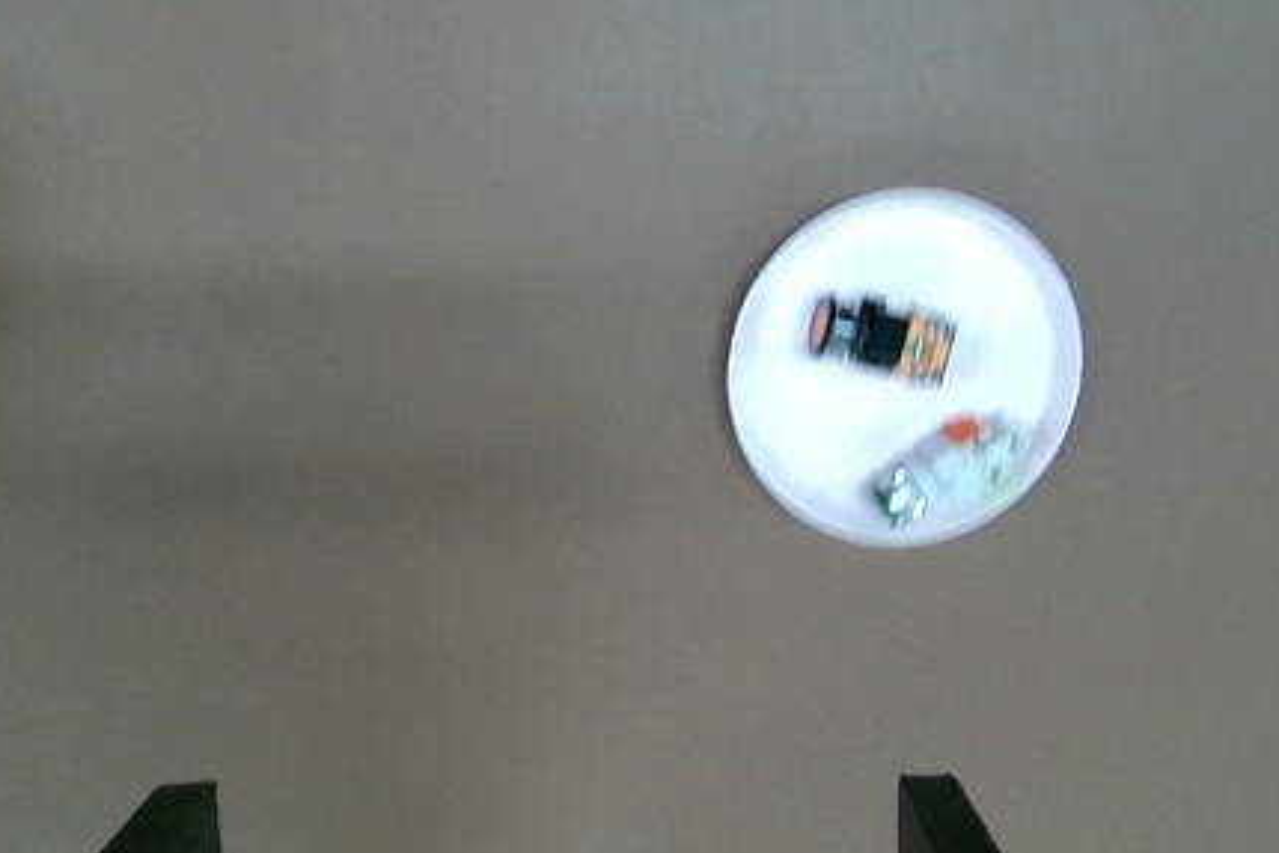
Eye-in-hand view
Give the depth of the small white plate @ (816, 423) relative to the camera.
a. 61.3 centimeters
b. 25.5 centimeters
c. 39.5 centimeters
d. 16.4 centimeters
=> a
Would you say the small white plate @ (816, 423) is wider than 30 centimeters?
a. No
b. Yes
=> a
